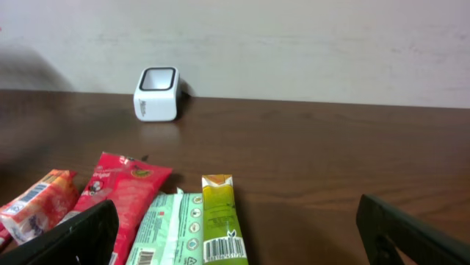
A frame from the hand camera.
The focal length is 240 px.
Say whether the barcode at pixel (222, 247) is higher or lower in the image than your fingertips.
Lower.
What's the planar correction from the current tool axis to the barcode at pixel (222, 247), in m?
0.009 meters left; 0.100 meters down.
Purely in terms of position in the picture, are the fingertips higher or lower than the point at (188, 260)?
Higher.
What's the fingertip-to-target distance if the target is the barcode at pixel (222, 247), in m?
About 0.122 meters.
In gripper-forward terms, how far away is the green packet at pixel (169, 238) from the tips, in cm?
About 10.7 centimeters.
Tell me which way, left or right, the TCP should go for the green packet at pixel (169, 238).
Left.
